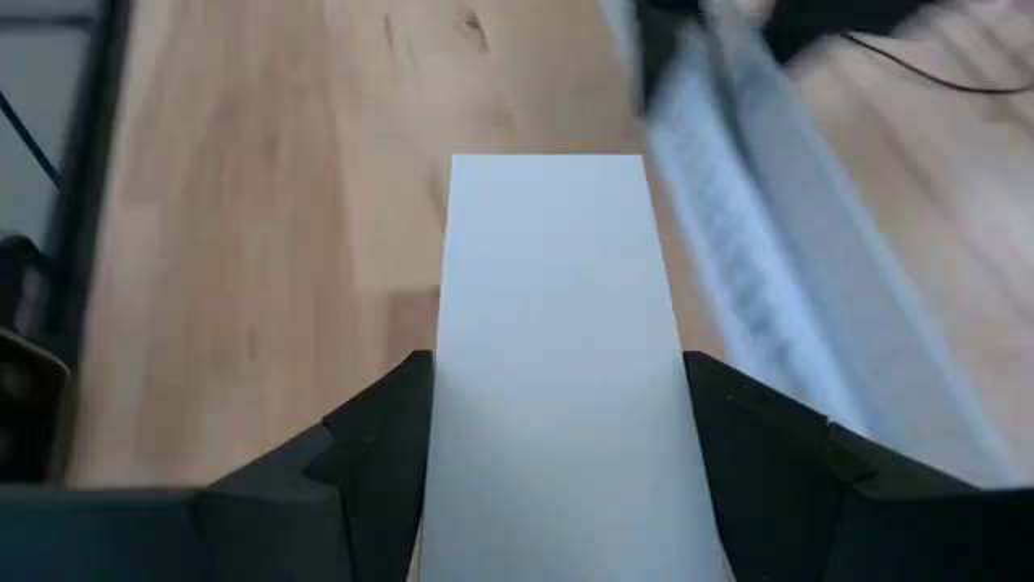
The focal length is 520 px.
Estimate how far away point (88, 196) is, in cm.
21.7
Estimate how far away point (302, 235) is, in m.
0.22
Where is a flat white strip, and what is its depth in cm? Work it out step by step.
Position in the image: (550, 324)
Endpoints: (435, 367), (684, 367)
Apparent span = 684 - 435 = 249 px
Actual span ≈ 4.7 cm
Distance from the camera = focal length · actual span / apparent span = 520 · 4.7 / 249 = 9.8 cm
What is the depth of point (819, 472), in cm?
6.3
